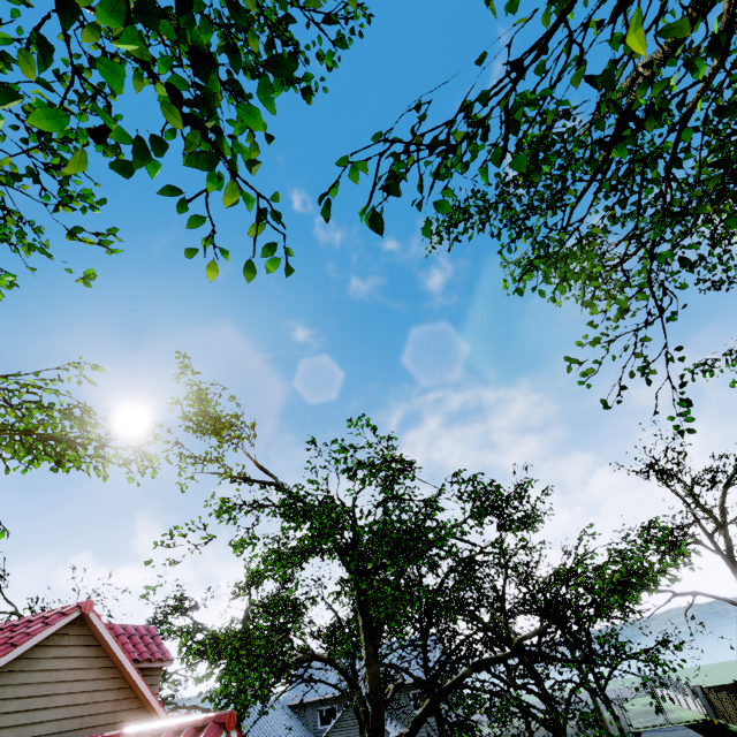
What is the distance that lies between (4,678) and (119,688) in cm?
331

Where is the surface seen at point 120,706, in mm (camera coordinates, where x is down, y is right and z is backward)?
(9824, -7213, -10711)

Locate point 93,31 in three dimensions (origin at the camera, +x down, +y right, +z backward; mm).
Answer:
(-1575, -1284, -1723)

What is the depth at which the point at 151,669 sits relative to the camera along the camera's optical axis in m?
12.4

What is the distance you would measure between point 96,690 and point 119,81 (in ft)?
49.6

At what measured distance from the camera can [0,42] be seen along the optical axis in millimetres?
2023

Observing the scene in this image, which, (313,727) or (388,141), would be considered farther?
(313,727)

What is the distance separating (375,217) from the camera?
5.68ft

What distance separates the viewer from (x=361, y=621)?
10023 mm

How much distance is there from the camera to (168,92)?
1.42 metres

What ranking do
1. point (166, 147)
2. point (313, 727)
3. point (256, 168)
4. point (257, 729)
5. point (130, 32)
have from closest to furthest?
point (130, 32)
point (256, 168)
point (166, 147)
point (257, 729)
point (313, 727)

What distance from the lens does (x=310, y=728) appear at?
3353 cm

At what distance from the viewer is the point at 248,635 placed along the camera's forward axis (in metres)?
9.88

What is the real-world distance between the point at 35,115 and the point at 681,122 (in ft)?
17.3

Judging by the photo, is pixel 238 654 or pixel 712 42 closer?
pixel 712 42

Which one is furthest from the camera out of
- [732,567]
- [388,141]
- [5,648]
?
[732,567]

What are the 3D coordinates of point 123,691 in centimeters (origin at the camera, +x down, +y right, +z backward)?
(958, -726, -1093)

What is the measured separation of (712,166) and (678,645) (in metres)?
10.2

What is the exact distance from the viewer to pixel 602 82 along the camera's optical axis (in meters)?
1.54

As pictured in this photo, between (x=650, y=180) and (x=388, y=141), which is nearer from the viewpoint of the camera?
(x=388, y=141)

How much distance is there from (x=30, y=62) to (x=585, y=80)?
233cm

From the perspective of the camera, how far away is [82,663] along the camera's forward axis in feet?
33.4

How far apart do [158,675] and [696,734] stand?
42.8 metres
